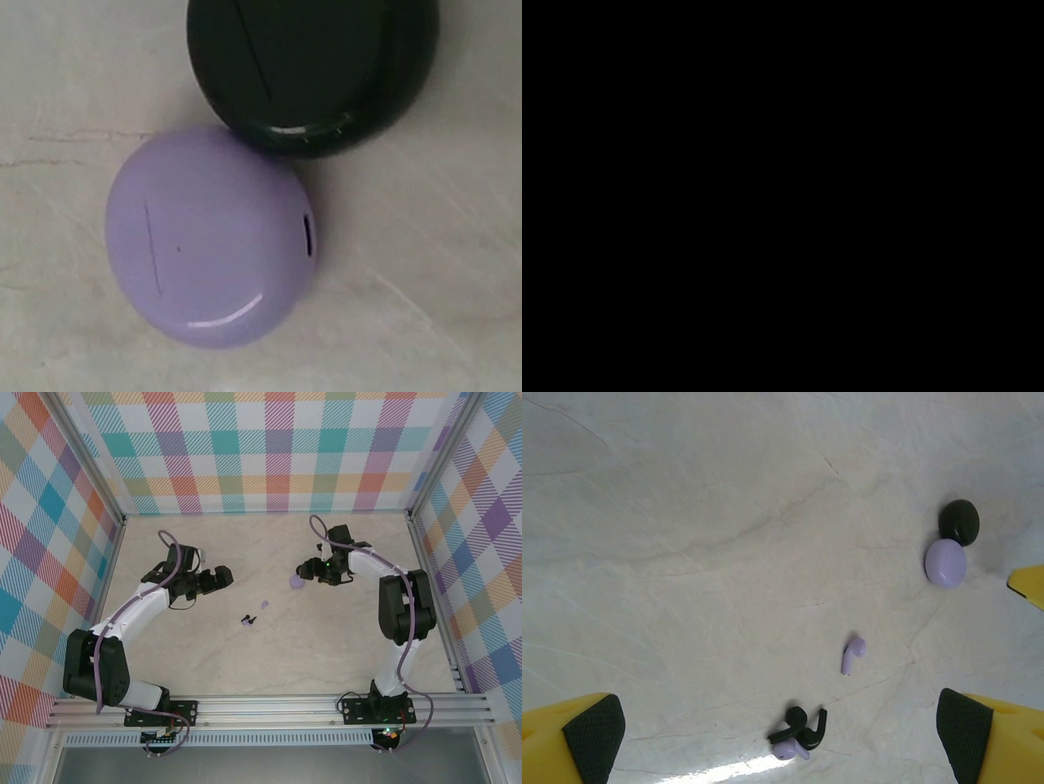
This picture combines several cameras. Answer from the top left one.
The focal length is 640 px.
Prompt: Compute the norm of the vector from the surface at x=54, y=52 to the shut lavender case @ x=210, y=233. (in m) No need to be exact. Format: JSON
Response: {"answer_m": 0.07}

Prompt: Can you see whether the surface at x=88, y=13 or the shut lavender case @ x=210, y=233 is farther from the camera? Format: JSON
Response: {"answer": "surface at x=88, y=13"}

Prompt: What's the range from the camera to the surface at x=513, y=33 (m)? No need to be exact. Format: JSON
Response: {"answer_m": 0.11}

Prompt: Taking 0.2 m as the threshold, is the surface at x=506, y=222 beyond it from the camera? Format: JSON
Response: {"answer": false}

Prompt: How far does the surface at x=249, y=259 lie from the point of view of this shot (m)? No need to be exact. Format: JSON
Response: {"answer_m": 0.13}

Prompt: whats closer to the camera the surface at x=54, y=52 or the surface at x=456, y=147
Format: JSON
Response: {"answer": "surface at x=456, y=147"}

